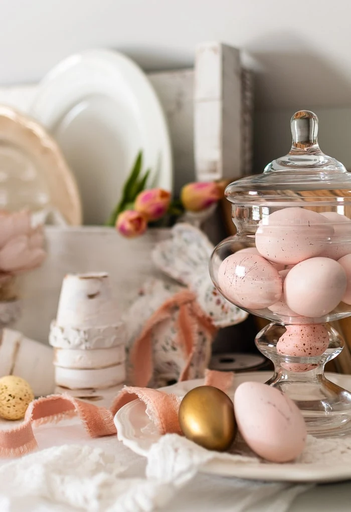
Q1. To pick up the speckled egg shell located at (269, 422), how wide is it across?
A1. 4.2cm

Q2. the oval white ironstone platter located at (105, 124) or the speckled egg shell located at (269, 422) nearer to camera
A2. The speckled egg shell

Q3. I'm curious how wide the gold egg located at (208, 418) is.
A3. 4.0cm

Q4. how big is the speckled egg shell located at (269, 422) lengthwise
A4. 6.4cm

